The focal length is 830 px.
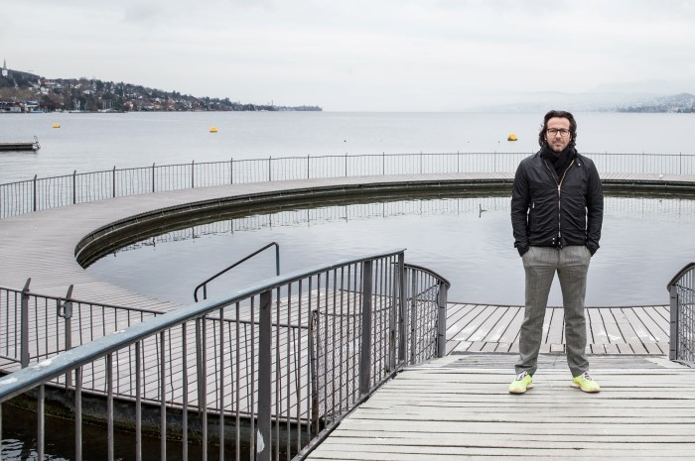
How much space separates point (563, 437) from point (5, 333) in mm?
8168

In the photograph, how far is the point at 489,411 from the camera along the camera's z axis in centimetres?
501

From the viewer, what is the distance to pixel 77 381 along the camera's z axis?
7.63ft

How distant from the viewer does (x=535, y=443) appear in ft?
14.5

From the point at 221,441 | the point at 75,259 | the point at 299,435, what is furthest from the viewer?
the point at 75,259

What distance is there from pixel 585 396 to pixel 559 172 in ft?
4.81

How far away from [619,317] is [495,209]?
18.0 meters

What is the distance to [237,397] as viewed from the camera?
150 inches

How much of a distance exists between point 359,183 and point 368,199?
3.14 ft

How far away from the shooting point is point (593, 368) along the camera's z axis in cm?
652

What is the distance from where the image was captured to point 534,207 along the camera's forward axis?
5.50 m

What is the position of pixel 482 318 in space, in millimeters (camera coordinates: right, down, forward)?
(2067, 1358, 12703)

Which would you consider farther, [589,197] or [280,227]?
[280,227]

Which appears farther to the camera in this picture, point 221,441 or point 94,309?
point 94,309

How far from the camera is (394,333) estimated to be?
611 cm

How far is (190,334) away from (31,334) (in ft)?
6.70

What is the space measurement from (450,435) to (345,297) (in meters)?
9.80

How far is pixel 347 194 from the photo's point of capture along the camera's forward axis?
3189 cm

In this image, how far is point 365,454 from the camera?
4.26 meters

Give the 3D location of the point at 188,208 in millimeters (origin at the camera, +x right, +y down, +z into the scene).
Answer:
(-5060, -694, 26250)

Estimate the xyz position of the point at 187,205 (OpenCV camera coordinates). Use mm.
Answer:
(-5070, -785, 26141)

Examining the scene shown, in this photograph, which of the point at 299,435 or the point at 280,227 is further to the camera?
the point at 280,227

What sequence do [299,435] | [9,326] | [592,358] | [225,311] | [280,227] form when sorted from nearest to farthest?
[299,435] < [592,358] < [9,326] < [225,311] < [280,227]
